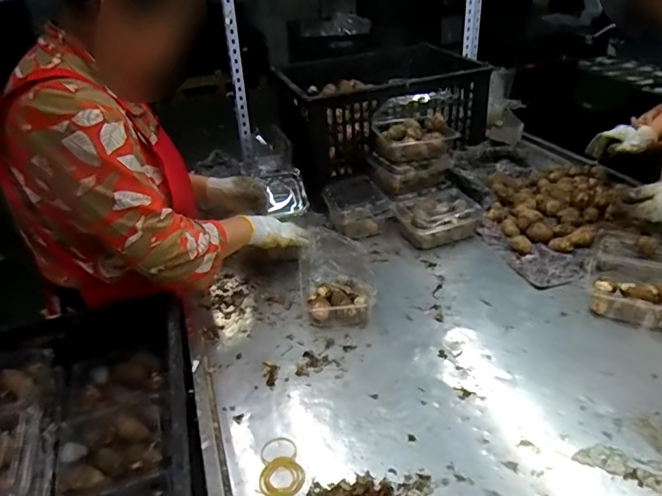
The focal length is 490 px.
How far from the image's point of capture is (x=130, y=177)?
2.318 ft

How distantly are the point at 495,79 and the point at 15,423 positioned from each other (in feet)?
4.42

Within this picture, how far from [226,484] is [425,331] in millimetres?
395

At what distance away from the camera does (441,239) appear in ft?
3.42

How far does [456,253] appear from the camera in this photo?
103.6 centimetres

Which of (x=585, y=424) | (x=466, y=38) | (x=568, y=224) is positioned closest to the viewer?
(x=585, y=424)

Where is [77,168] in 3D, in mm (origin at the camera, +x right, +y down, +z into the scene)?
(-356, -112, 693)

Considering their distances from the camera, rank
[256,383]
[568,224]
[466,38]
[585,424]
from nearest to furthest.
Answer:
[585,424], [256,383], [568,224], [466,38]

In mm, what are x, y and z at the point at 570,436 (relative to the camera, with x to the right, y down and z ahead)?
(319, 252, 656)

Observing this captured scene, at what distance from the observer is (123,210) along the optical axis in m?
0.70

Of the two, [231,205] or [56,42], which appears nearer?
[56,42]

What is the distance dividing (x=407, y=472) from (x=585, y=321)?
1.411 ft

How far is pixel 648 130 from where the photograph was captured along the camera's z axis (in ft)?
3.84

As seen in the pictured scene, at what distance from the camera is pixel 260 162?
1.38 m

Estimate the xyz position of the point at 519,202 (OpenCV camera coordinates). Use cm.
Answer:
(43.3, -10.5, 113.3)

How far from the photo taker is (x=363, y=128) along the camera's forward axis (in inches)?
44.87

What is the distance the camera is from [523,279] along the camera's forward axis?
0.94m

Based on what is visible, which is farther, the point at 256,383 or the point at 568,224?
the point at 568,224

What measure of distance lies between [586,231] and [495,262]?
7.78 inches

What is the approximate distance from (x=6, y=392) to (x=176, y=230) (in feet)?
1.08

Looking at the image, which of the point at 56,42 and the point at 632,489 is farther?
the point at 56,42

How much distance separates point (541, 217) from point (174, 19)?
839 mm

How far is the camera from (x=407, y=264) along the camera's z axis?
100.9 cm
